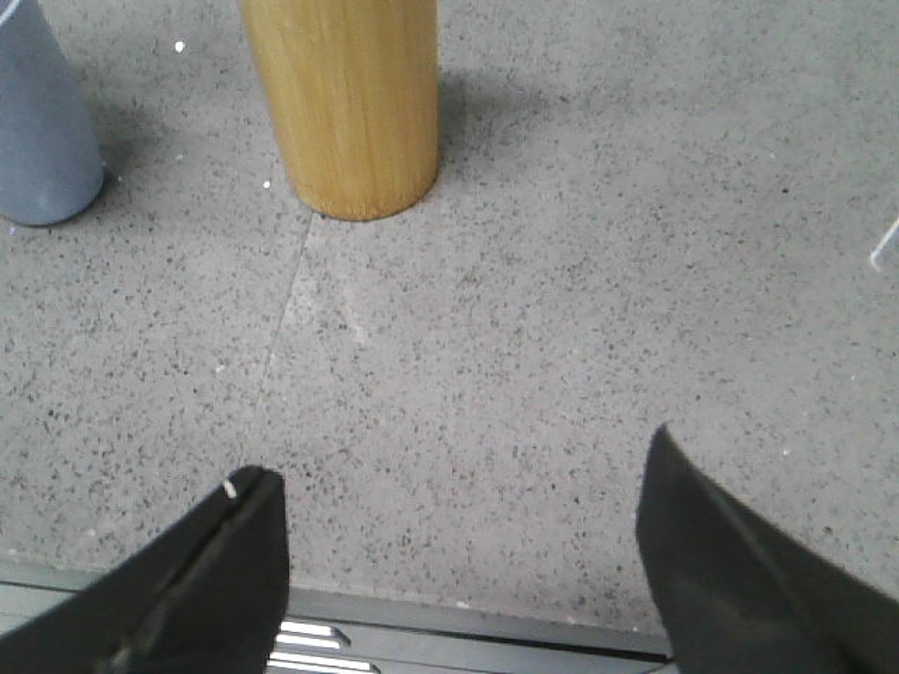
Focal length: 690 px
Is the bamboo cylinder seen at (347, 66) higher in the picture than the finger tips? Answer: Yes.
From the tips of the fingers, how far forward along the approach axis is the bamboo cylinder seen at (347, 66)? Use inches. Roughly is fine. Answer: About 7 inches along the axis.
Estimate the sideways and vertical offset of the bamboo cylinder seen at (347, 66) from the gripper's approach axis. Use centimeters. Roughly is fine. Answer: Shift 4 centimeters to the left and 7 centimeters up.
